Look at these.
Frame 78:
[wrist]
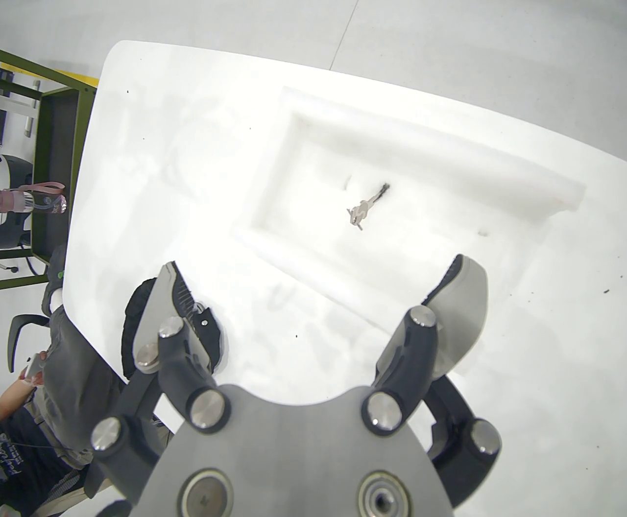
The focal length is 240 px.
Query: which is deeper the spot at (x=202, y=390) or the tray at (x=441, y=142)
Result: the tray at (x=441, y=142)
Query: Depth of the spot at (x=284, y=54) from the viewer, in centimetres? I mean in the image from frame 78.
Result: 86.3 cm
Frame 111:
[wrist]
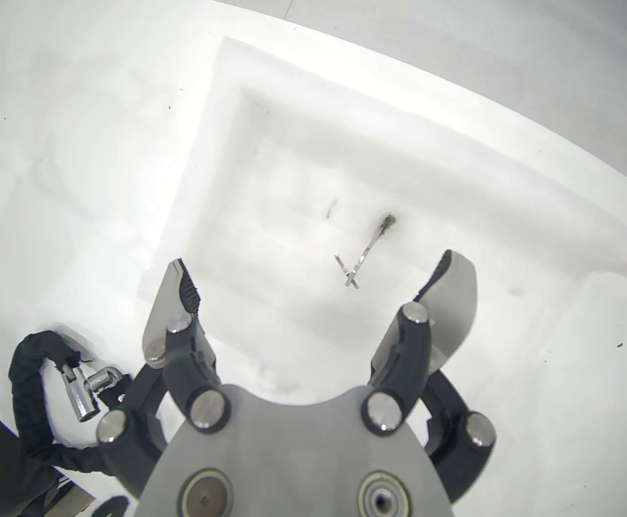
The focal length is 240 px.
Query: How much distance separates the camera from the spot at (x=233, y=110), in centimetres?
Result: 16.7 cm
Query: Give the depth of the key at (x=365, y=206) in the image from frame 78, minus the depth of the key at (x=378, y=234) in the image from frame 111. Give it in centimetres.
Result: 7.7 cm
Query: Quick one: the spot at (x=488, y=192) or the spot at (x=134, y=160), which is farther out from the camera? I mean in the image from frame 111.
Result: the spot at (x=134, y=160)
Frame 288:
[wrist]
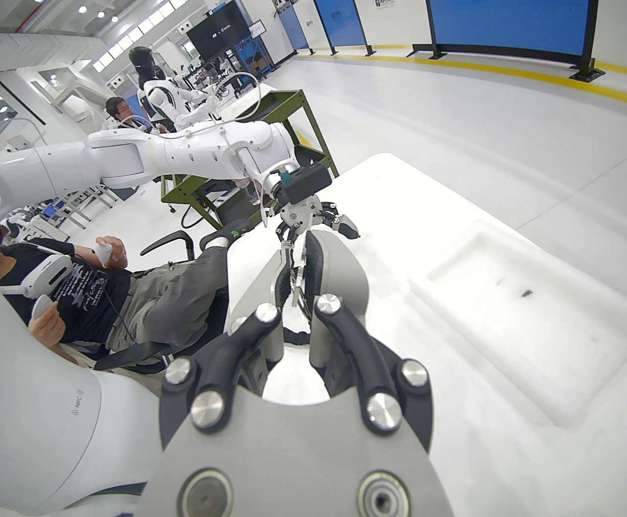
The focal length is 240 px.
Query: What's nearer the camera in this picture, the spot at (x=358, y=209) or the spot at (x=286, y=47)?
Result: the spot at (x=358, y=209)
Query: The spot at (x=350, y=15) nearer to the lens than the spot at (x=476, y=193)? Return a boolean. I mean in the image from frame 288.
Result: false
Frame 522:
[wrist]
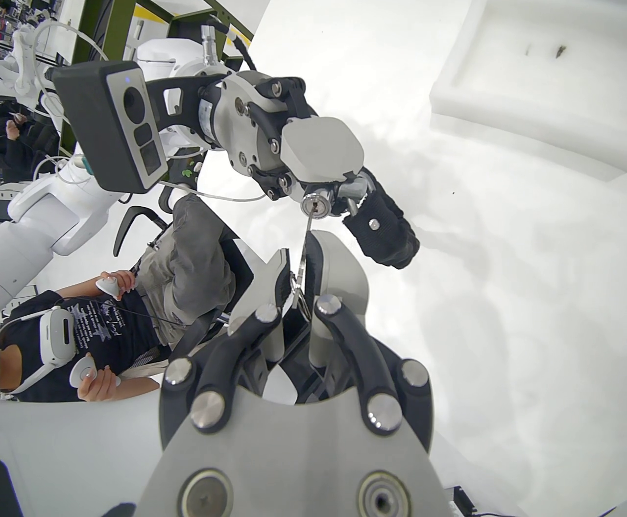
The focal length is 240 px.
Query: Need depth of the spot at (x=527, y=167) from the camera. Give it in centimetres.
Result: 28.5 cm
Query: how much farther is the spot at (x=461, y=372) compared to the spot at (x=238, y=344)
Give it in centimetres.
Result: 25.8 cm
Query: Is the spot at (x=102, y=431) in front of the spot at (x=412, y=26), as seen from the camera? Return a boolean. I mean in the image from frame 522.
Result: true
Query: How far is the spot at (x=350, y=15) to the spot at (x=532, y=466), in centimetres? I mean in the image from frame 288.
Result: 444.8 cm
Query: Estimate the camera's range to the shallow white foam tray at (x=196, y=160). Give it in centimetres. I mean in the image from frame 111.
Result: 18.0 cm
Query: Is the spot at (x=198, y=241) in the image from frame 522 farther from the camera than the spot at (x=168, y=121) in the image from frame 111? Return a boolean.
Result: true
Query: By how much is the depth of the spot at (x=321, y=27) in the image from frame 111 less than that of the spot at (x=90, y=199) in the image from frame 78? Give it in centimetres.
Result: 22.9 cm
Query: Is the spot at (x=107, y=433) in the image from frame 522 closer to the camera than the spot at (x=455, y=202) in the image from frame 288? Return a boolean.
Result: true
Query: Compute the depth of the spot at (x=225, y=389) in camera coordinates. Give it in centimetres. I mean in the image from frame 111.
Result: 6.4 cm
